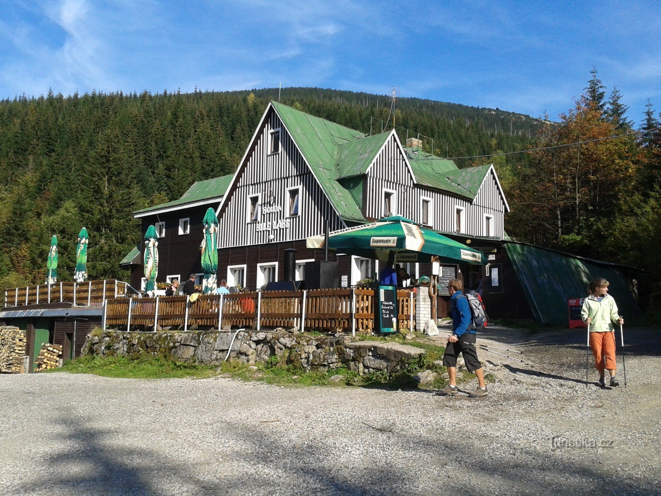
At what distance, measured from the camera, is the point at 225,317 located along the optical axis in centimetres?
1703

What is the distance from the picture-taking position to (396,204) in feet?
88.4

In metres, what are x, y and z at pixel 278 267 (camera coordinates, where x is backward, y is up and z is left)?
(-27.44, -0.83, 2.30)

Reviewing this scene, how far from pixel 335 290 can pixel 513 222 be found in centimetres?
3250

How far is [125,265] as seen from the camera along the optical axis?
37867 mm

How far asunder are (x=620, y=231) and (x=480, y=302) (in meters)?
24.1

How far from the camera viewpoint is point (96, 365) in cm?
1903

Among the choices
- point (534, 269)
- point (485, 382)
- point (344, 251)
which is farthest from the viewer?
point (534, 269)

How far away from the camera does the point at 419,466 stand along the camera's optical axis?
5.77 metres

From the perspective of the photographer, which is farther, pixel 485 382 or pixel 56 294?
pixel 56 294

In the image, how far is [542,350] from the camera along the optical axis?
13.8 m

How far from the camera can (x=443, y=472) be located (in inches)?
219

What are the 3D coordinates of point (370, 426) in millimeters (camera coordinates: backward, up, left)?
(-7525, -2154, -483)

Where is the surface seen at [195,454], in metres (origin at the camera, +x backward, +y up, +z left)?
(-6.34, -2.09, 1.37)

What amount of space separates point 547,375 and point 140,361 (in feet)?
38.1

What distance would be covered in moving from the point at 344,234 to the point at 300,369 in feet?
10.7

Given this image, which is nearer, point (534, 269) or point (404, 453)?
point (404, 453)

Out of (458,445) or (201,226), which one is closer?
(458,445)

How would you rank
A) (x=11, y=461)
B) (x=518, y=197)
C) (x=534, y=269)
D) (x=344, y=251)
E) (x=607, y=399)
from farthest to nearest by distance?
(x=518, y=197) > (x=534, y=269) > (x=344, y=251) > (x=607, y=399) > (x=11, y=461)

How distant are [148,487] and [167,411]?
409 cm

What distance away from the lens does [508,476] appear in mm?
5423

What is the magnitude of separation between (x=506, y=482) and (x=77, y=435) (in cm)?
509

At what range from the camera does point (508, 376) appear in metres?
10.8
